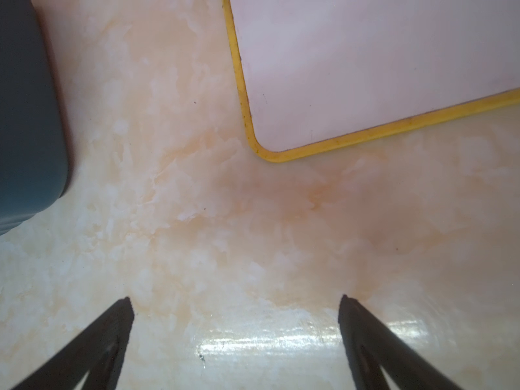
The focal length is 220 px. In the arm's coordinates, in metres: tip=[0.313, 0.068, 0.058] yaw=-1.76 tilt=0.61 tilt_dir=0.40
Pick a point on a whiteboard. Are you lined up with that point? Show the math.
Whiteboard: pixel (347, 67)
Going straight down, the gripper lands at: (260, 277)
Error right in the picture ≈ 0.051 m
Error up in the picture ≈ 0.119 m
Picture right, in the arm's axes = (cos(yaw), sin(yaw)) = (cos(-1.76), sin(-1.76)) = (-0.188, -0.982)
Picture up, in the arm's axes = (-sin(yaw), cos(yaw)) = (0.982, -0.188)
Move = error right × picture right + error up × picture up = 0.051 × (-0.188, -0.982) + 0.119 × (0.982, -0.188) = (0.107, -0.072) m
New position = tip + move = (0.313, 0.068) + (0.107, -0.072) = (0.420, -0.004) m
Length of the move = √(0.107² + (-0.072)²) = 0.129 m
Lined up (within 0.02 m)? 0.129 ≥ 0.02, so no
